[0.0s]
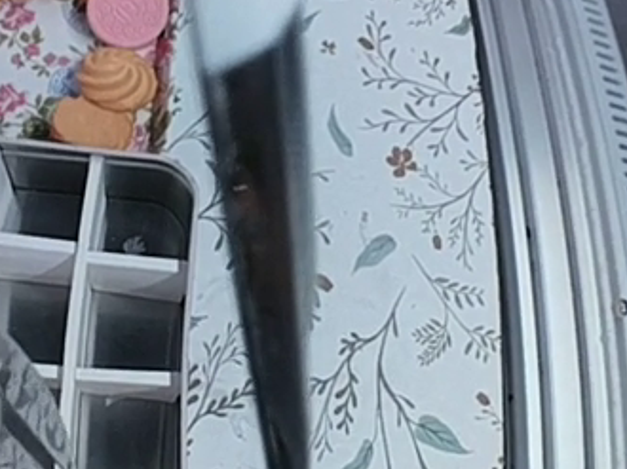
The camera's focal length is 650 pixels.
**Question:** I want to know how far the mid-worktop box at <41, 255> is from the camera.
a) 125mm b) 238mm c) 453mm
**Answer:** b) 238mm

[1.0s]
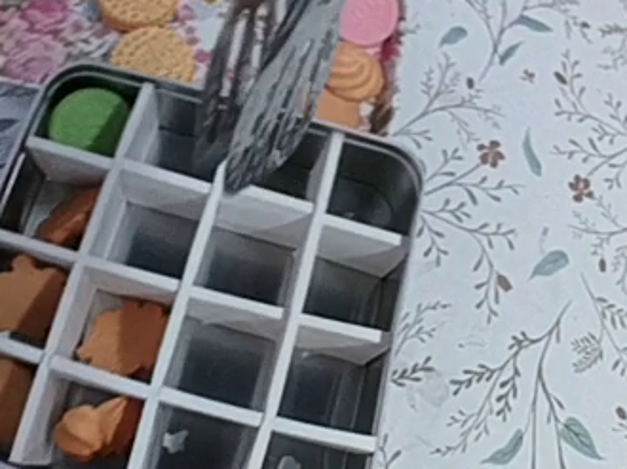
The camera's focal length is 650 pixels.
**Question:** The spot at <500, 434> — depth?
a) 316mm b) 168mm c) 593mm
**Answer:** a) 316mm

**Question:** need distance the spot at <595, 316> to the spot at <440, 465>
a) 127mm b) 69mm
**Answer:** a) 127mm

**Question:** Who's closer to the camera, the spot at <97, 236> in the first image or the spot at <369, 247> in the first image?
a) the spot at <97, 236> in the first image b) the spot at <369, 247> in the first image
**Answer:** a) the spot at <97, 236> in the first image

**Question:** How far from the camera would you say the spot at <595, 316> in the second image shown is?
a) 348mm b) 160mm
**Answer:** a) 348mm

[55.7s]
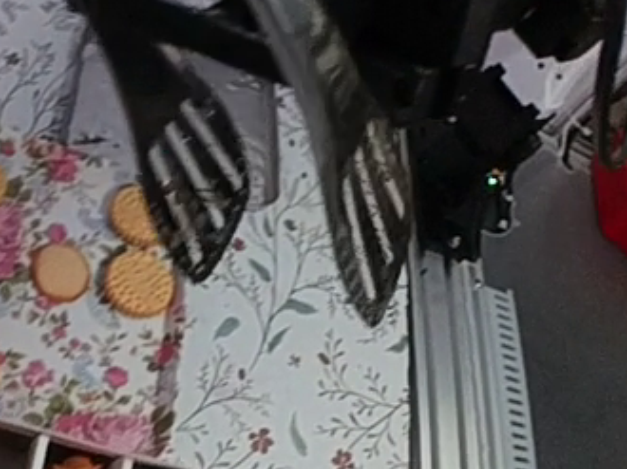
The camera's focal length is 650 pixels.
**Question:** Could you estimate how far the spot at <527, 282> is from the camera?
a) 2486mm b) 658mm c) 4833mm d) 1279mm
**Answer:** b) 658mm

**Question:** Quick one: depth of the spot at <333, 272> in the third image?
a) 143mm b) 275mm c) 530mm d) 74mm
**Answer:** c) 530mm

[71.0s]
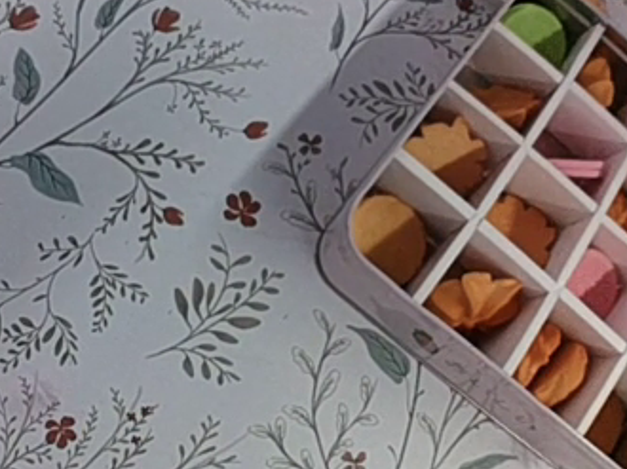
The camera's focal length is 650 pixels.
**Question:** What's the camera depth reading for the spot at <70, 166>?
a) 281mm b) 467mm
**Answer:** a) 281mm

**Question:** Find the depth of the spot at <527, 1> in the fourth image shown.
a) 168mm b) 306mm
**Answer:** b) 306mm

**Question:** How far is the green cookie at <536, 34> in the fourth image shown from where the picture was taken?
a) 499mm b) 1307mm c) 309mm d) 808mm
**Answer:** c) 309mm

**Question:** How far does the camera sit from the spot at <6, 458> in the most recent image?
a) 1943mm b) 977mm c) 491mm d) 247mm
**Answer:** d) 247mm

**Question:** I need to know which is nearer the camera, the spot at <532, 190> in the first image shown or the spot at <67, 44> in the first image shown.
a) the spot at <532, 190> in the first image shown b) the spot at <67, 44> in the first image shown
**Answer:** b) the spot at <67, 44> in the first image shown

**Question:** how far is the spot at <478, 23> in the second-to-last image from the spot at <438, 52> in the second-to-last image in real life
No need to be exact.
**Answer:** 13mm

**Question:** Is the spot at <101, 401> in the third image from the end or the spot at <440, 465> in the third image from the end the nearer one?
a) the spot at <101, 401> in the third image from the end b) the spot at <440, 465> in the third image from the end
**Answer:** a) the spot at <101, 401> in the third image from the end

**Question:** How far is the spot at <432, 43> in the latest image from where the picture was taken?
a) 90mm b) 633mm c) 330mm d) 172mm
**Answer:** c) 330mm

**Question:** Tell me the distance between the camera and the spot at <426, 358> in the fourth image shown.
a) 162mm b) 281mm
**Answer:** b) 281mm

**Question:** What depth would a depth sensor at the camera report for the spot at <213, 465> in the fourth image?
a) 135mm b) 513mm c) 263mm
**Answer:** c) 263mm

